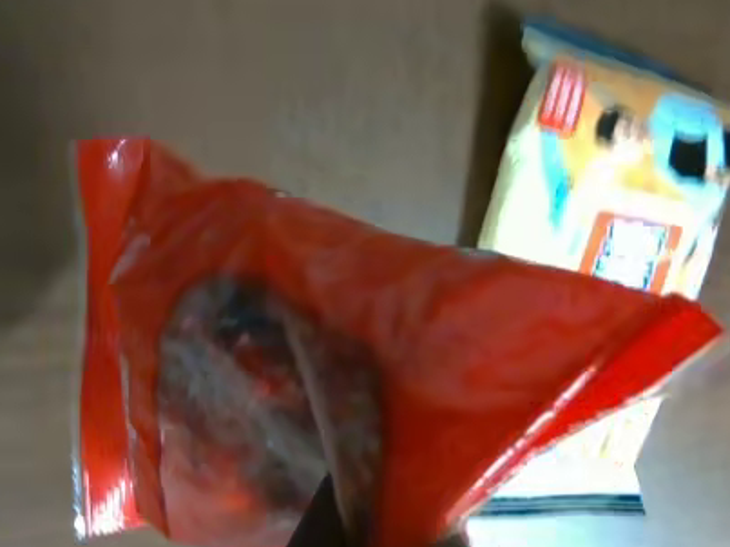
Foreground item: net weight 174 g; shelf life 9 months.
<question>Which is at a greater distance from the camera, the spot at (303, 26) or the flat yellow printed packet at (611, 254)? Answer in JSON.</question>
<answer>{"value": "flat yellow printed packet at (611, 254)"}</answer>
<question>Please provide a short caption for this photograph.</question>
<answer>Red packet above a printed packet</answer>
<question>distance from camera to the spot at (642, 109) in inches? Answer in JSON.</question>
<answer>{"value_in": 10.0}</answer>
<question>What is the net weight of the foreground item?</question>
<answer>174 g</answer>
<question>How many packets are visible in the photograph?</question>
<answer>Two packets</answer>
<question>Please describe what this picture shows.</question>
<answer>A shiny red packet with a transparent-looking dark area appears in the foreground, partly covering a pale yellow packet with colourful printing that lies on a brownish surface.</answer>
